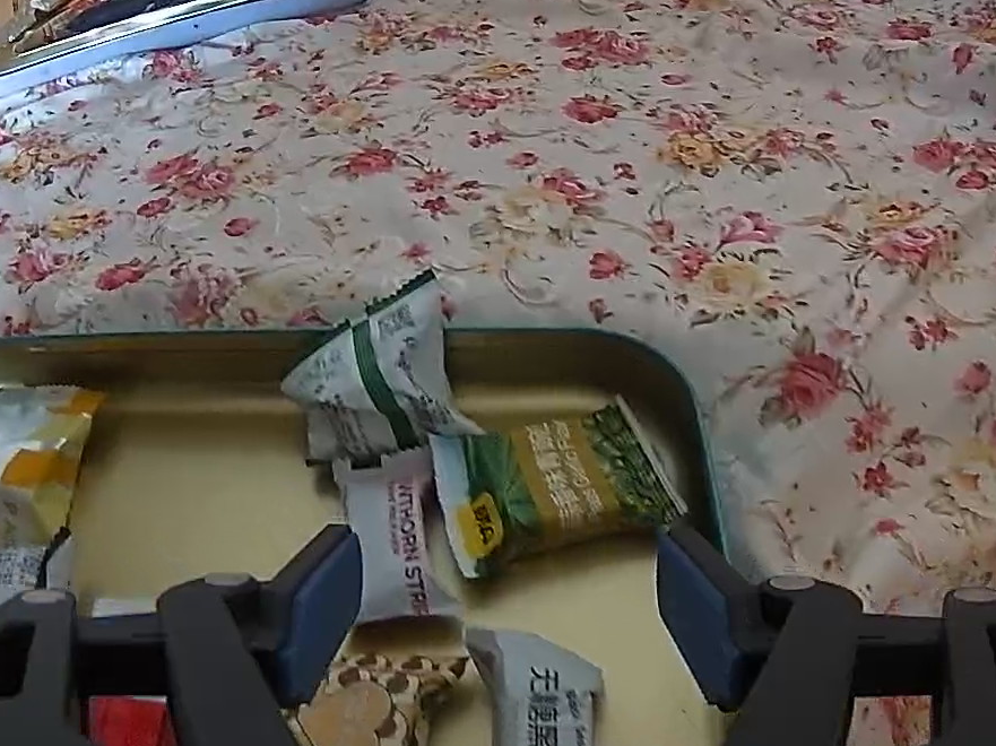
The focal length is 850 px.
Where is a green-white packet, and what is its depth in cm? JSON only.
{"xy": [372, 388], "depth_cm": 26.5}
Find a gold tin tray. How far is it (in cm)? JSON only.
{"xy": [197, 480], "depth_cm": 27.8}
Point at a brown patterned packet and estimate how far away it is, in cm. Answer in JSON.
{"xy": [366, 714], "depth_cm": 20.0}
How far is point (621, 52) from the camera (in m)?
0.456
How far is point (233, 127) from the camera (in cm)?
42.9
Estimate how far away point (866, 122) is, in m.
0.381
